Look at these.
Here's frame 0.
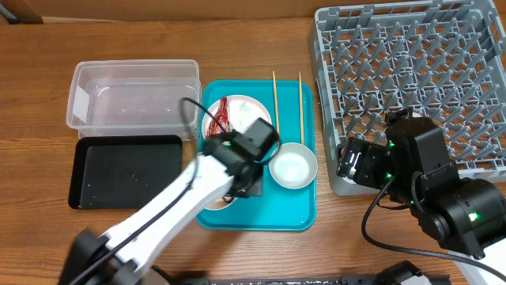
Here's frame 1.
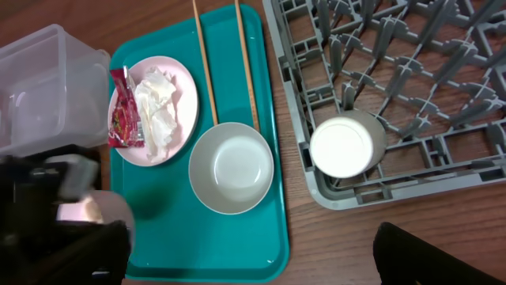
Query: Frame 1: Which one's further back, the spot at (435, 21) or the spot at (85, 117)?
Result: the spot at (85, 117)
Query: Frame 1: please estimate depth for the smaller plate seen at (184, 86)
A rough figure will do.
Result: 42 centimeters
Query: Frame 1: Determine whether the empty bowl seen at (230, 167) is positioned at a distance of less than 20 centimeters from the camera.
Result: nope
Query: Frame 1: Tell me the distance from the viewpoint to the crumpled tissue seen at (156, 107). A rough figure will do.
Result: 43 centimeters
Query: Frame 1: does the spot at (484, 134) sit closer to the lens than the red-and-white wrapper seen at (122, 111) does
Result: yep
